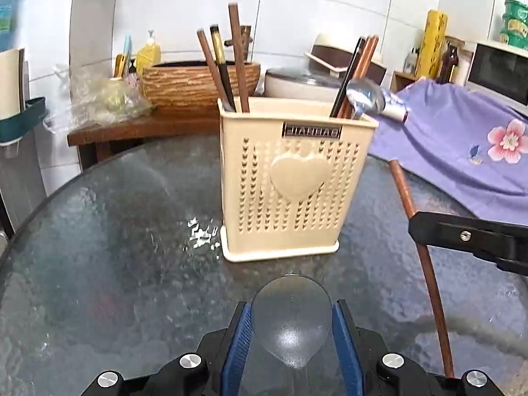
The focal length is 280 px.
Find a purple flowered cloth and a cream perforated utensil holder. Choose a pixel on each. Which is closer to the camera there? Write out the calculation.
Purple flowered cloth: at (462, 141), depth ≈ 79.8 cm
Cream perforated utensil holder: at (292, 164), depth ≈ 24.2 cm
Compare the depths: 24.2 < 79.8
Closer to the camera: cream perforated utensil holder
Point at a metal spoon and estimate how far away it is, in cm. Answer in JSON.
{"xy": [364, 95], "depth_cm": 27.0}
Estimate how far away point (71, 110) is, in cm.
56.7
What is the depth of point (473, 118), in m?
0.798
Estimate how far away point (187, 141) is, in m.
0.561
